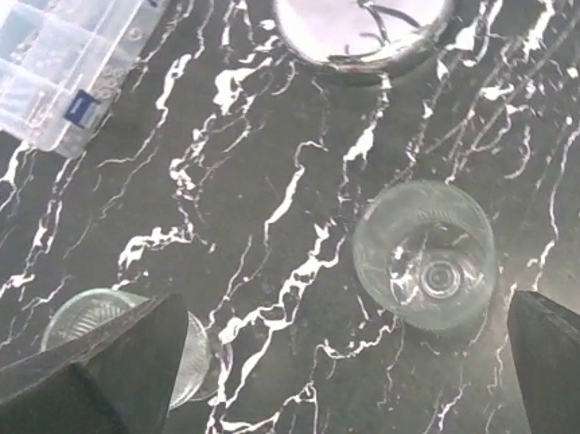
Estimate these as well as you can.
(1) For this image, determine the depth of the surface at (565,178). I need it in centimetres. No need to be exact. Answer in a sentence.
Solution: The surface at (565,178) lies at roughly 37 cm from the camera.
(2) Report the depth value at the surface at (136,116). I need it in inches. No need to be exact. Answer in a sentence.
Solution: Along the camera's viewing axis, the surface at (136,116) is 20 in out.
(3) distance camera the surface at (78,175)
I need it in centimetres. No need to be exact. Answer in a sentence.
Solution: The surface at (78,175) appears at a camera distance of 50 cm.
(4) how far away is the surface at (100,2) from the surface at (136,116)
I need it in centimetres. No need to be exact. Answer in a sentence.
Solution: The surface at (136,116) and the surface at (100,2) sit about 10 cm from each other.
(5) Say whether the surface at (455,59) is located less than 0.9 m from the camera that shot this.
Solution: Yes
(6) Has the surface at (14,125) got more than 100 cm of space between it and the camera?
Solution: No
